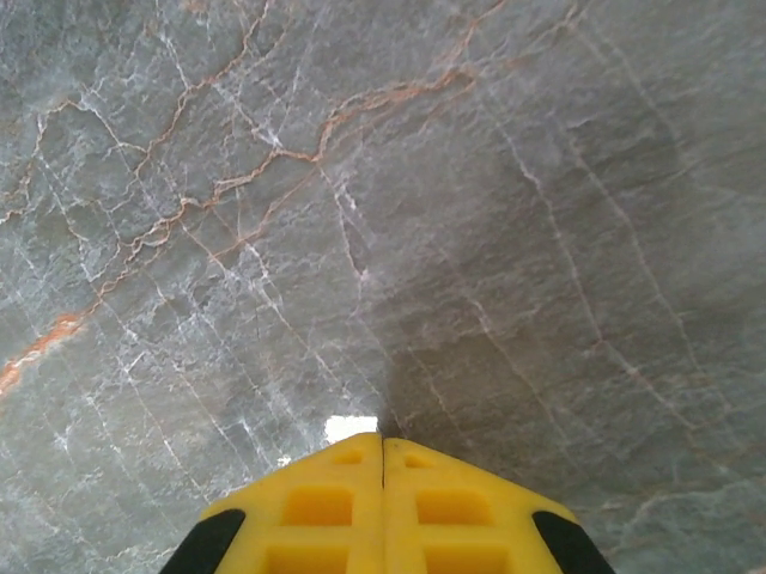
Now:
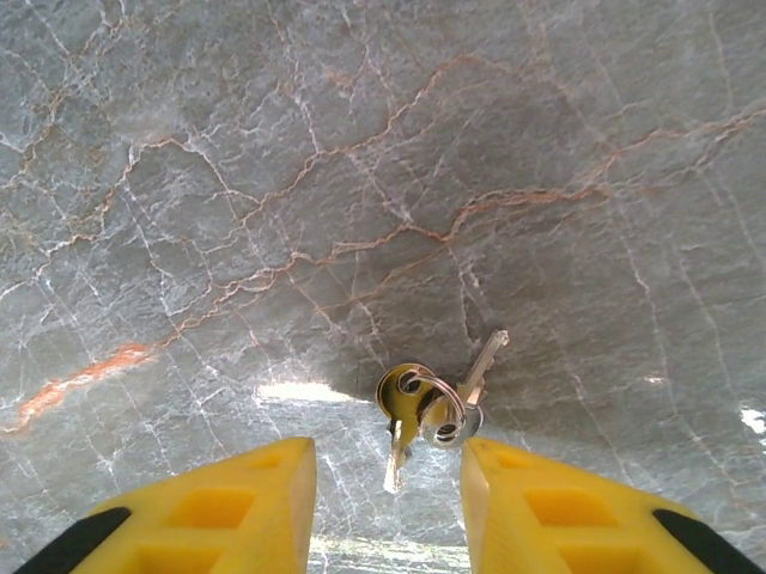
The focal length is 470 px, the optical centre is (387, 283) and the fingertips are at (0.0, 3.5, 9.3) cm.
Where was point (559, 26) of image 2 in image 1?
out of view
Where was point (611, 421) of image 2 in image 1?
[526, 356]
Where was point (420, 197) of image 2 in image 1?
[285, 118]
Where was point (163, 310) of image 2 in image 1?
[85, 276]
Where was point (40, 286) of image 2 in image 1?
out of view
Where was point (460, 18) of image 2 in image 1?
out of view
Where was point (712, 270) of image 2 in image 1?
[611, 148]
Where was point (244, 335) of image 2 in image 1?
[153, 293]
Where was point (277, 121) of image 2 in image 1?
[149, 63]
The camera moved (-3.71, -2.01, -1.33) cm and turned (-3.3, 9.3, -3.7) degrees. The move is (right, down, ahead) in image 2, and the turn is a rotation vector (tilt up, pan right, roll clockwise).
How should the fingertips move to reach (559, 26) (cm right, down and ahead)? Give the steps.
Match in image 1: out of view, so can't triangulate
Depth by eye ≈ 8.1 cm
Right of the camera = (x - centre x) × depth / focal length = (559 - 387) × 8.1 / 470 = 3.0 cm
Down from the camera = (y - centre y) × depth / focal length = (26 - 283) × 8.1 / 470 = -4.4 cm
From the fingertips = (right, down, depth) - fingertips = (3.0, -4.4, 8.1) - (0.0, 3.5, 9.3) = (3.0, -7.9, -1.2) cm
Is that point where the fingertips would close? no
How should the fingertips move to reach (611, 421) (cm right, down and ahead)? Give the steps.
Match in image 1: (526, 356)
Lens distortion: small
With the camera's turn undone = (526, 356) rotated by (3.3, -9.3, 3.7) degrees = (442, 333)
Shift in x = 442 - 611 = -169 px
Pixels from centre = 442 - 387 = 55 px
Depth = (focal length × move right - pixels from centre × move ahead) / shift = (470 × (-3.71) - 55 × (-1.33)) / (-169) = (-1743.7 - (-73.15)) / (-169) = -1670.55 / (-169) = 9.9 cm
Right of the camera = (x - centre x) × depth / focal length = (611 - 387) × 9.9 / 470 = 4.7 cm
Down from the camera = (y - centre y) × depth / focal length = (421 - 283) × 9.9 / 470 = 2.9 cm
From the fingertips = (right, down, depth) - fingertips = (4.7, 2.9, 9.9) - (0.0, 3.5, 9.3) = (4.7, -0.6, 0.6) cm
Is that point where the fingertips would close? maybe
